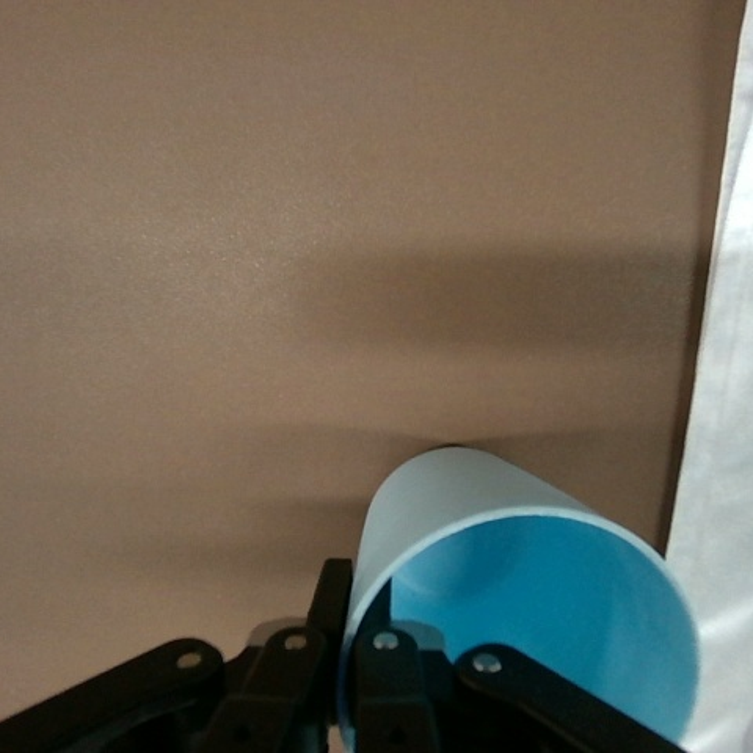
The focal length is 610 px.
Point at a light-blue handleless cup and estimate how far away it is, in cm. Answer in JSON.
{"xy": [491, 557], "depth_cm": 20.4}
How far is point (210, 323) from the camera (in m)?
0.195
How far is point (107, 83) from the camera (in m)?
0.184
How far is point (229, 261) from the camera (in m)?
0.192
